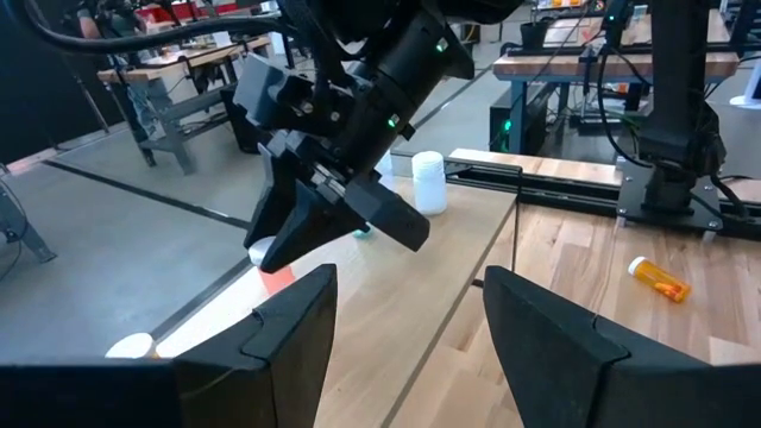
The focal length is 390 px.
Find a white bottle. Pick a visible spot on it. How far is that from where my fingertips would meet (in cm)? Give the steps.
Where the fingertips would meet: pixel (418, 284), depth ≈ 11.0 cm
White bottle: pixel (429, 180), depth ≈ 40.6 cm
Ahead = object depth - fingertip depth = 40.6 - 11.0 = 29.6 cm
Right of the fingertips ≈ 3.9 cm
Down from the fingertips ≈ -5.8 cm
Straight-line distance = sqrt(ahead^2 + right^2 + down^2) = sqrt(29.6^2 + 3.9^2 + (-5.8)^2) = 30.4 cm
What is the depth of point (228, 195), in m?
2.796
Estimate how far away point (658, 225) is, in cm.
55.3
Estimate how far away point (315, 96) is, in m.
0.213
